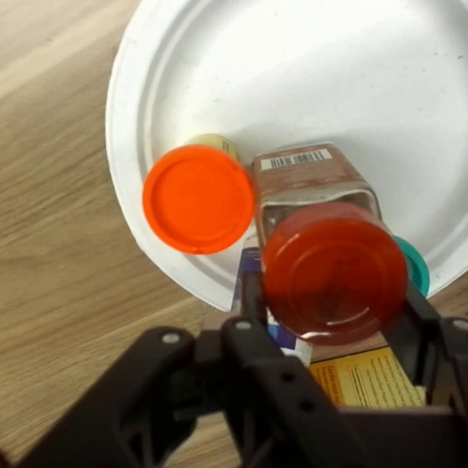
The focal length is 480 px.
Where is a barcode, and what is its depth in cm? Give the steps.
Location: (321, 155)
Opposite edges: (261, 165), (329, 153)
Apparent size = sqrt((329 - 261)^2 + (165 - 153)^2) = 69 px
Real size: about 3.1 cm
Depth = focal length * real size / apparent size = 480 * 3.1 / 69 = 21.6 cm
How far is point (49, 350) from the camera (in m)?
0.323
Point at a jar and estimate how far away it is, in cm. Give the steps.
Location: (335, 280)
Opposite edges: (262, 252), (392, 237)
Apparent size = sqrt((392 - 262)^2 + (252 - 237)^2) = 131 px
Real size: about 4.0 cm
Depth = focal length * real size / apparent size = 480 * 4.0 / 131 = 14.7 cm
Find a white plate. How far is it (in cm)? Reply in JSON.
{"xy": [407, 80], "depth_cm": 24.1}
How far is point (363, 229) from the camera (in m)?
0.141
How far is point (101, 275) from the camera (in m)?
0.297
